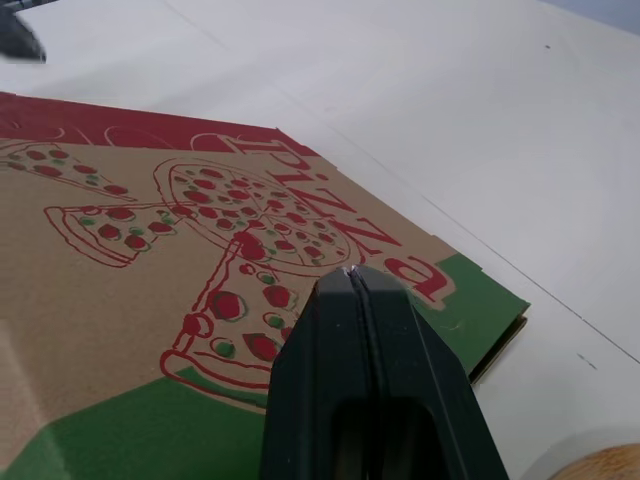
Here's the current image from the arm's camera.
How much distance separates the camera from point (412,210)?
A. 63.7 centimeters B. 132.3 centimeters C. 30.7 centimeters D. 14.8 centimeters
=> C
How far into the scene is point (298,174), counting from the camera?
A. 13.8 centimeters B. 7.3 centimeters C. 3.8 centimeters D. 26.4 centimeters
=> D
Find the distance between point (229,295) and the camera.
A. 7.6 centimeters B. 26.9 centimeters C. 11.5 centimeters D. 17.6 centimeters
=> C
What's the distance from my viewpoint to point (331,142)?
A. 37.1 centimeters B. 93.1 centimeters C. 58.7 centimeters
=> A
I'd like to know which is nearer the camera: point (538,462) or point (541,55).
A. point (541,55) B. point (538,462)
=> B
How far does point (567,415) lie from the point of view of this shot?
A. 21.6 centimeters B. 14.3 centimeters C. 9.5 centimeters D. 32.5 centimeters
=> A
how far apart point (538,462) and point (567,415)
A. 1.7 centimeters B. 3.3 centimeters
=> B
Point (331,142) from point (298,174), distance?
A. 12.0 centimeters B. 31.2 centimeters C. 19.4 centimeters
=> A
